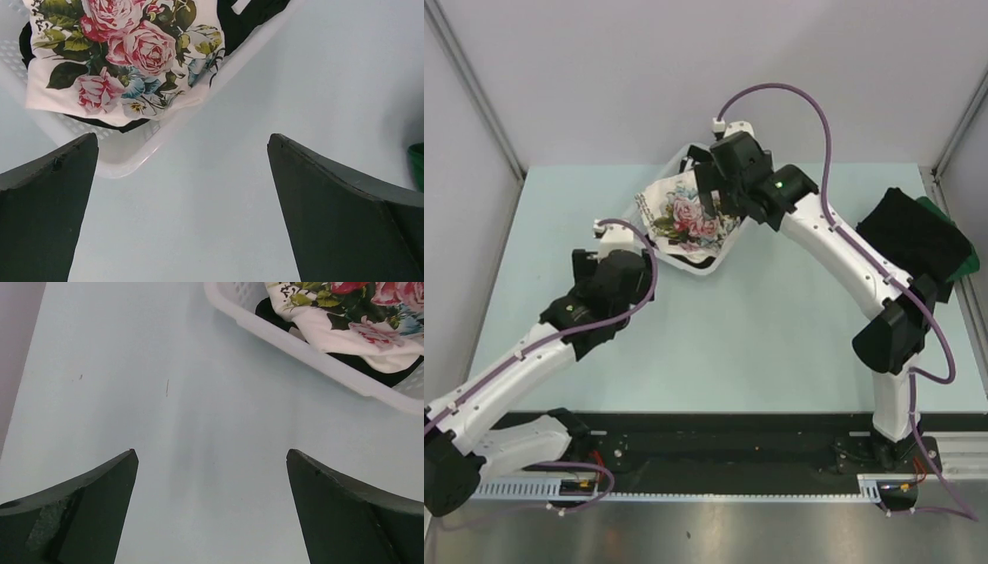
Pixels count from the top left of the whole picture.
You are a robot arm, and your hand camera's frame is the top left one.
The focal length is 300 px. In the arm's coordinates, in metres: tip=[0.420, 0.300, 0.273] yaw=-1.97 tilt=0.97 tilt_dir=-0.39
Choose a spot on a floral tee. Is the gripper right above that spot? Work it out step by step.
Floral tee: at (121, 35)
Going straight down, the gripper lands at: (188, 132)
Gap right in the picture: about -0.064 m
Gap up in the picture: about 0.099 m
Picture right, in the arm's axes = (cos(yaw), sin(yaw)) = (cos(-1.97), sin(-1.97)) = (-0.389, -0.921)
Picture up, in the arm's axes = (-sin(yaw), cos(yaw)) = (0.921, -0.389)
Move = gap right * picture right + gap up * picture up = -0.064 * (-0.389, -0.921) + 0.099 * (0.921, -0.389) = (0.116, 0.020) m
Target = tip + move = (0.420, 0.300) + (0.116, 0.020) = (0.536, 0.320) m
Distance to move = sqrt(0.116^2 + 0.020^2) = 0.118 m
Lined up (within 0.02 m)? 0.118 >= 0.02, so no
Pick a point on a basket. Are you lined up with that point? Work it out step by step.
Basket: at (121, 162)
Going straight down, the gripper lands at: (188, 132)
Gap right in the picture: about -0.066 m
Gap up in the picture: about -0.028 m
Picture right, in the arm's axes = (cos(yaw), sin(yaw)) = (cos(-1.97), sin(-1.97)) = (-0.389, -0.921)
Picture up, in the arm's axes = (-sin(yaw), cos(yaw)) = (0.921, -0.389)
Move = gap right * picture right + gap up * picture up = -0.066 * (-0.389, -0.921) + (-0.028) * (0.921, -0.389) = (0.000, 0.072) m
Target = tip + move = (0.420, 0.300) + (0.000, 0.072) = (0.420, 0.372) m
Distance to move = sqrt(0.000^2 + 0.072^2) = 0.072 m
Lined up (within 0.02 m)? 0.072 >= 0.02, so no
